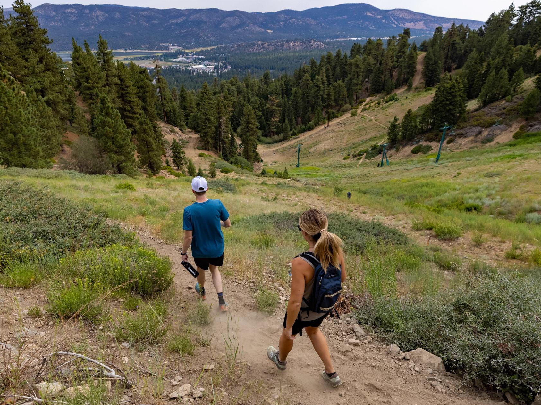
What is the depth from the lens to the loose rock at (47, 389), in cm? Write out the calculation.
Opposite edges: (37, 389), (65, 386)
True size across the line of sight ≈ 22.1 cm
Size in the image = √((65 − 37)² + (389 − 386)²) = 28 px
Focal length ≈ 300 px
Depth = focal length × true size ÷ size in the image = 300 × 22.1 ÷ 28 = 236.8 cm
